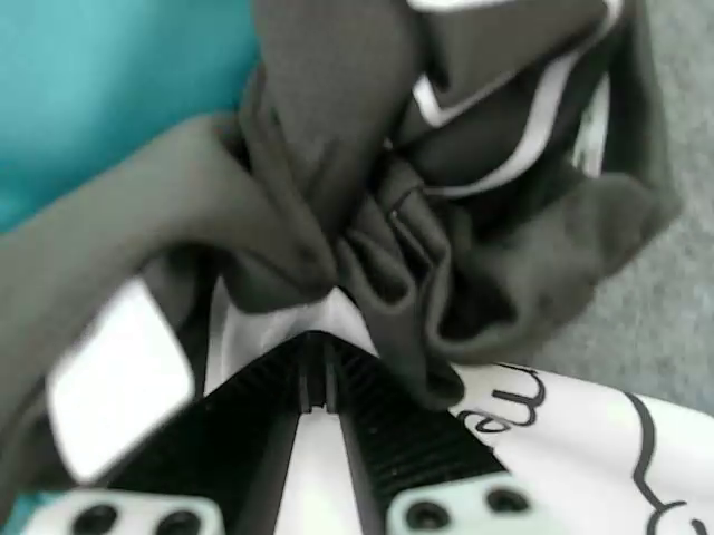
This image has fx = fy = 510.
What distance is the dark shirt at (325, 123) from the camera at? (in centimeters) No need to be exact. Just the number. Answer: 8
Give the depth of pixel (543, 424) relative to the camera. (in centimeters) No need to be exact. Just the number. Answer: 13
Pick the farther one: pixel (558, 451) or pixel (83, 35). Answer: pixel (558, 451)
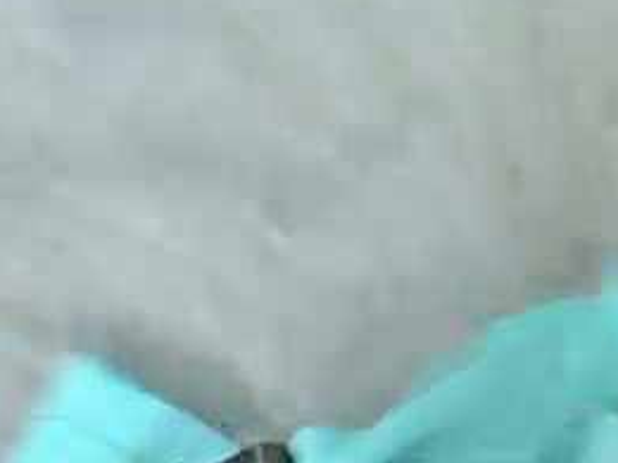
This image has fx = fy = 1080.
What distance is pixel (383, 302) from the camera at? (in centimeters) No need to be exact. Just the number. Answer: 22
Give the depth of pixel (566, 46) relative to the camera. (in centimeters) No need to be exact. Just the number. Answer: 21
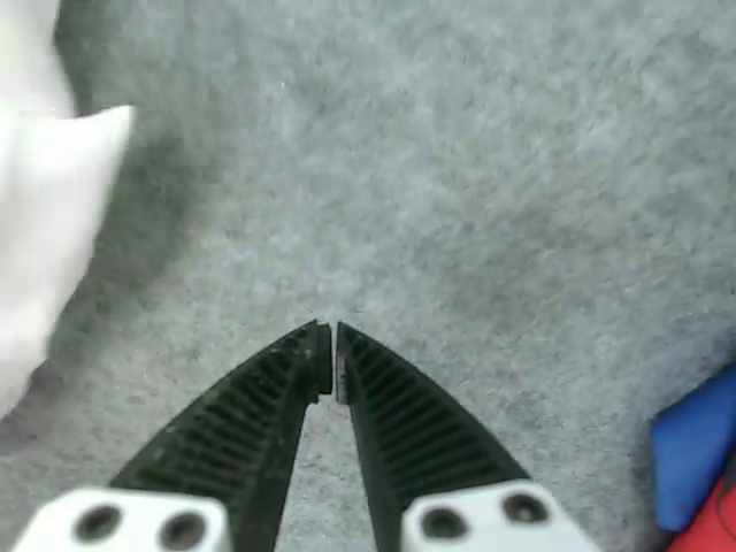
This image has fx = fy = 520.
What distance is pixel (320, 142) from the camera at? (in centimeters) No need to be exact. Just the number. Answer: 13
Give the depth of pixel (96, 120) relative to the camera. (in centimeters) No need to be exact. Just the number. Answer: 12
